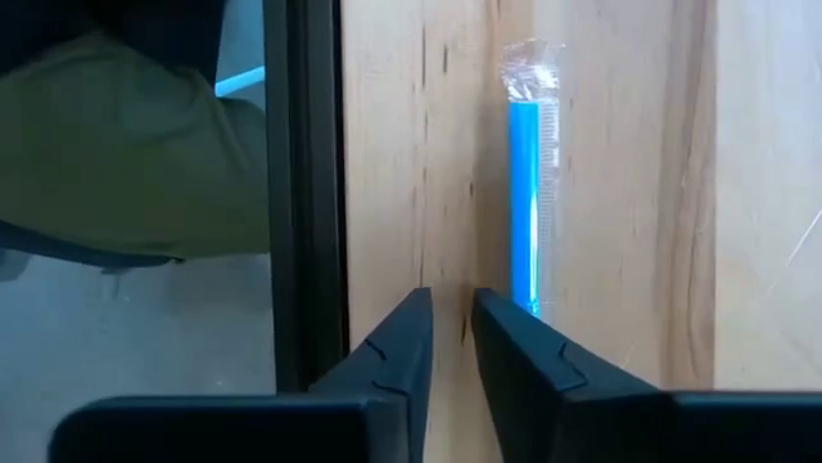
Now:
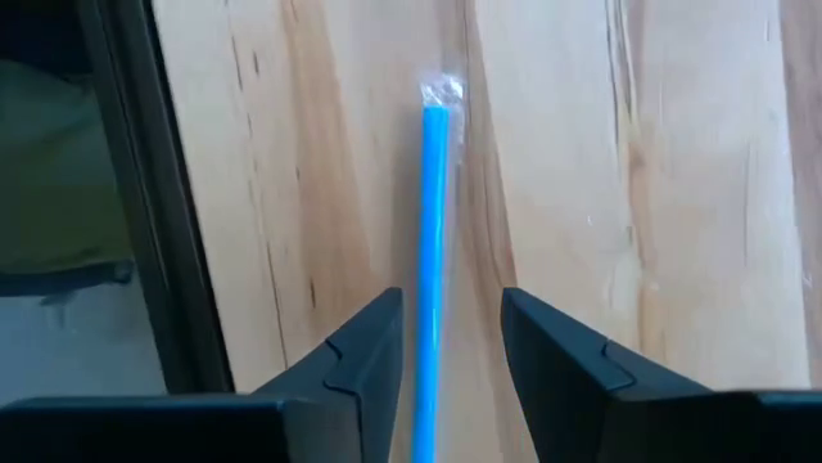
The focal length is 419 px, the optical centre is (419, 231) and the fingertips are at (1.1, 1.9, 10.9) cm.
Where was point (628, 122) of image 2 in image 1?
out of view
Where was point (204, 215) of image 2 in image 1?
[354, 223]
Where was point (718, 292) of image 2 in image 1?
out of view
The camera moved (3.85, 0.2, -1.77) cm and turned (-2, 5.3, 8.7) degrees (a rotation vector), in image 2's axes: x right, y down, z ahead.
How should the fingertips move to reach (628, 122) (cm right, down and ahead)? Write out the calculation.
Match in image 1: out of view, so can't triangulate
Estimated depth: about 12.2 cm
Right of the camera = (x - centre x) * depth / focal length = (628 - 419) * 12.2 / 419 = 6.1 cm
Down from the camera = (y - centre y) * depth / focal length = (122 - 231) * 12.2 / 419 = -3.2 cm
Offset = (right, down, depth) - fingertips = (6.1, -3.2, 12.2) - (1.1, 1.9, 10.9) = (5.0, -5.1, 1.3) cm
Would closing now pinch that exact spot? no
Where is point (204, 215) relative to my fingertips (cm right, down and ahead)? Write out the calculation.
Match in image 1: (354, 223)
Lens distortion: small
Without the rotation = (354, 223) rotated by (2, -5.3, -8.7) degrees = (312, 221)
Disparity in x = 312 - 204 = 108 px
Pixels from centre = 312 - 419 = -107 px
Depth = (focal length * move right - pixels from centre * move ahead) / disparity = (419 * 3.85 - (-107) * (-1.77)) / 108 = (1613.15 - 189.39) / 108 = 1423.76 / 108 = 13.2 cm
Right of the camera = (x - centre x) * depth / focal length = (204 - 419) * 13.2 / 419 = -6.8 cm
Down from the camera = (y - centre y) * depth / focal length = (215 - 231) * 13.2 / 419 = -0.5 cm
Offset = (right, down, depth) - fingertips = (-6.8, -0.5, 13.2) - (1.1, 1.9, 10.9) = (-7.9, -2.4, 2.3) cm
Would closing now pinch that exact spot? no
